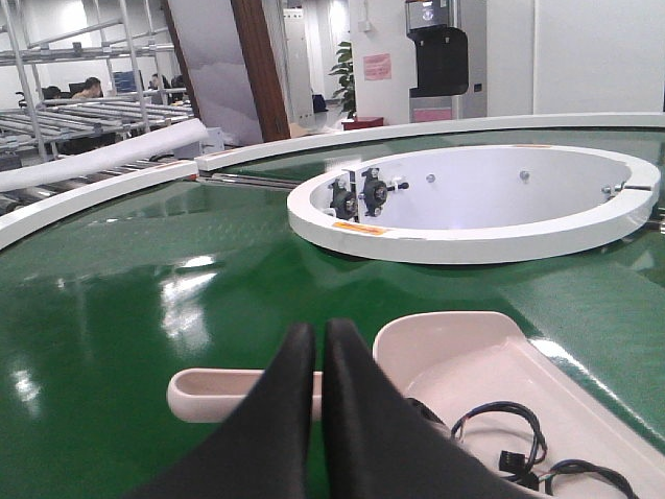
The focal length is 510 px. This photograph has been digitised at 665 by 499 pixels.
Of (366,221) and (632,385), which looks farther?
(366,221)

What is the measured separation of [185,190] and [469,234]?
78.0cm

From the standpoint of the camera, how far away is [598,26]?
320.5 cm

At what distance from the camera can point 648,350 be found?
0.43m

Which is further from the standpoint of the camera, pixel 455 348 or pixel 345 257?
pixel 345 257

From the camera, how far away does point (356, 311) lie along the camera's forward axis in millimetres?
544

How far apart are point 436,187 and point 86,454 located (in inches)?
36.45

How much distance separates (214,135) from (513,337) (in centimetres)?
167.2

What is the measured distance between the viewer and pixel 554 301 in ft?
1.71

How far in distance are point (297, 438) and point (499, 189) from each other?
1.13m

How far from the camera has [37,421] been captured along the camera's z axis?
426 mm

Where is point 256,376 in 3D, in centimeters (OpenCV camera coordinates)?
(-4.4, 7.3, 29.9)

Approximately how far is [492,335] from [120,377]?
0.33m

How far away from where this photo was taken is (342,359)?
0.10 metres

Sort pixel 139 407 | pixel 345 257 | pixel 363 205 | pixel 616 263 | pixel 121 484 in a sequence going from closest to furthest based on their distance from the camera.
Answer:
pixel 121 484
pixel 139 407
pixel 616 263
pixel 345 257
pixel 363 205

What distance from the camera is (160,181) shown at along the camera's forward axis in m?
1.29

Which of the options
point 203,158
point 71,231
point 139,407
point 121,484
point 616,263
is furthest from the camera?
point 203,158

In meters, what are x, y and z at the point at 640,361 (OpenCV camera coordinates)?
(0.242, 0.088, 0.418)

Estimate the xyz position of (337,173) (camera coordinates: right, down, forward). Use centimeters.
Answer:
(0.9, -15.1, 101.8)

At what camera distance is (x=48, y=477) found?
1.198 feet

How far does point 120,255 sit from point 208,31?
4.778 ft

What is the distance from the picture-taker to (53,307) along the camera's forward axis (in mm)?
634

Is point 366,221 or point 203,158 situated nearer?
point 366,221
